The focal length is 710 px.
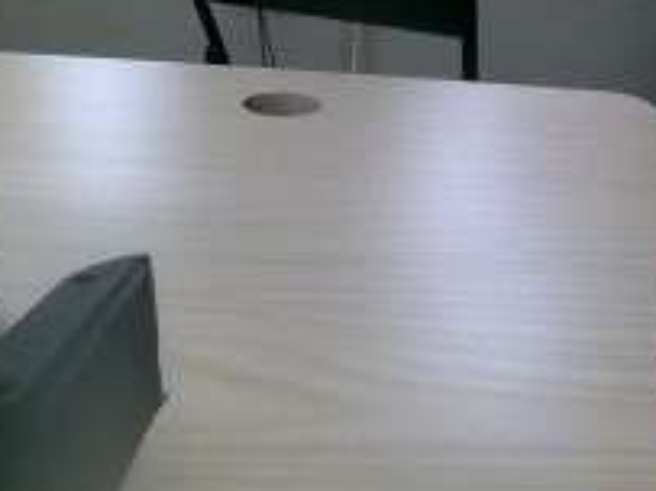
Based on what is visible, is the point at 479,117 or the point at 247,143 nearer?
the point at 247,143

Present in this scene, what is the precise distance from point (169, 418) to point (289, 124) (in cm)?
25.0

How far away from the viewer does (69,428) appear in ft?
0.24

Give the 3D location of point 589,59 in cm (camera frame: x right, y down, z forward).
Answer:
(57.0, -40.4, 150.7)

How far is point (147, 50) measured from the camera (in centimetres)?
161.3

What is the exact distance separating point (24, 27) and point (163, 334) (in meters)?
1.61

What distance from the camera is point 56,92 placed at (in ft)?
1.46

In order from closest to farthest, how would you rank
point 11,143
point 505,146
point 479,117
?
point 11,143 < point 505,146 < point 479,117

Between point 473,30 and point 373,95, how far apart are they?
19.61 inches

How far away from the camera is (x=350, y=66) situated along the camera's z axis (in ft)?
5.21

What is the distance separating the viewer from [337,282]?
10.23 inches

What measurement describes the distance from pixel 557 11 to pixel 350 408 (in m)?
1.46

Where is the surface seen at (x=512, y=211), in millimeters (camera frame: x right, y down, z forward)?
(84, -15, 319)

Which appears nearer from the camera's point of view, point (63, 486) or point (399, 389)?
point (63, 486)

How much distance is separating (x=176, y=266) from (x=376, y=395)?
0.10 meters

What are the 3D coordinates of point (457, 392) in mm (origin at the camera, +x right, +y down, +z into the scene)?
(39, 44, 207)

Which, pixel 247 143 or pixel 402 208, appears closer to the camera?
pixel 402 208

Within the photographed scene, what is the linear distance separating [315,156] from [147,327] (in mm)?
276

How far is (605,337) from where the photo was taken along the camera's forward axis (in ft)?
0.77

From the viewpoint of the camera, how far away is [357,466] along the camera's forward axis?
0.592 ft

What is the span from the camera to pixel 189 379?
20.8 centimetres

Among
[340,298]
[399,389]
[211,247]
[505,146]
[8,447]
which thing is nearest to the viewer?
[8,447]

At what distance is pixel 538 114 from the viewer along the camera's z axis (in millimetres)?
451
